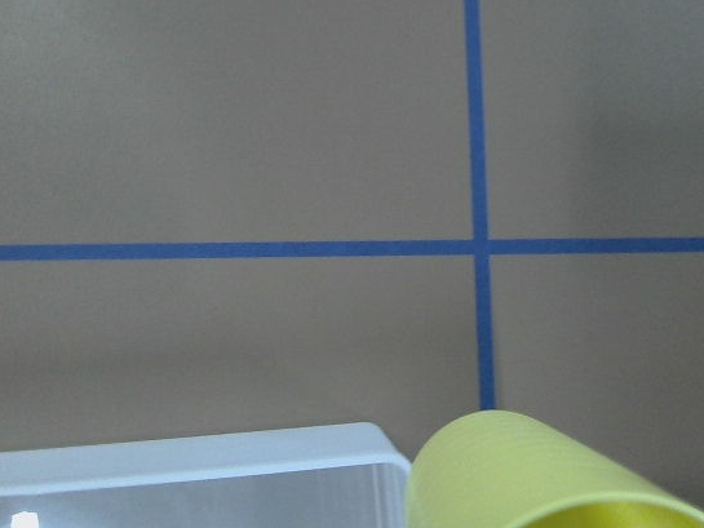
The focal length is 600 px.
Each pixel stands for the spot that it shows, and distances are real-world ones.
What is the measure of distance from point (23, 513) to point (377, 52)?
36.0cm

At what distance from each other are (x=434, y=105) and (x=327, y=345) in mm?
168

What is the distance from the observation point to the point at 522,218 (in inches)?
15.07

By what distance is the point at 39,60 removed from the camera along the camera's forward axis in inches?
14.85

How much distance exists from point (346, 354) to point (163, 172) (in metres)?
0.161

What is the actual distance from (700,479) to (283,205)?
32.1 cm

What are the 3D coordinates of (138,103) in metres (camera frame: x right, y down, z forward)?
(-0.133, -0.100, 0.378)

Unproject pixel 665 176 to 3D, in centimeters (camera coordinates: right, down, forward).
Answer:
(20.5, -5.7, 38.5)

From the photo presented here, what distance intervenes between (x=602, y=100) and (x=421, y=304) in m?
0.178

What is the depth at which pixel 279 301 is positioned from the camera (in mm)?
379

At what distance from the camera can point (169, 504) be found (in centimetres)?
37.6

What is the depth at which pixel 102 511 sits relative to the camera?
0.375 m

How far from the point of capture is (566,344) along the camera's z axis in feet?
1.253

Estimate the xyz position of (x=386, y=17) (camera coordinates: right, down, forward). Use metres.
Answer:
(0.022, -0.158, 0.382)

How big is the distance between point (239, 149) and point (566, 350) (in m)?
0.244

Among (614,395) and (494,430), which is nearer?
(494,430)

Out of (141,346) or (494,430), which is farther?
(141,346)

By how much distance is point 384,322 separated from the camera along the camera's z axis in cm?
38.0

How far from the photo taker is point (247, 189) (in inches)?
14.92

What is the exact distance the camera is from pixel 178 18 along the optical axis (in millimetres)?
379

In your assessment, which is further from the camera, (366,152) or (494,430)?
(366,152)
